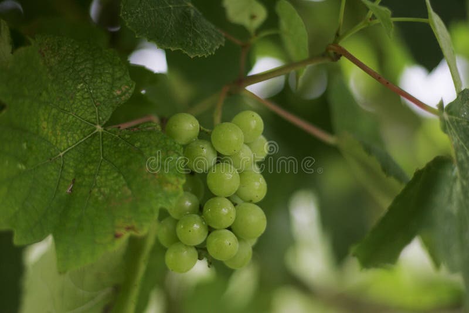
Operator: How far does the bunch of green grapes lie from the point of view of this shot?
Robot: Depth: 29.1 centimeters.
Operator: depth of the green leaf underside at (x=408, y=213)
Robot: Around 32.4 centimeters.
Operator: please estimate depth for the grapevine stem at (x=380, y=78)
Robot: Looks like 29.3 centimeters.
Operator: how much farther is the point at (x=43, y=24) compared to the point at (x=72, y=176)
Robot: Estimated 7.4 centimeters.
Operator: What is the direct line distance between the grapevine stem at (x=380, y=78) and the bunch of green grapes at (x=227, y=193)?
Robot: Looks like 8.2 centimeters.
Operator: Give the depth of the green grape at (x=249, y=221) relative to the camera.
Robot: Roughly 29.3 centimeters from the viewpoint.
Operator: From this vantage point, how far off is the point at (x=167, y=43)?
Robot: About 29.0 centimeters.
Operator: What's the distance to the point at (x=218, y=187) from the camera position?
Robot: Close to 29.0 centimeters.
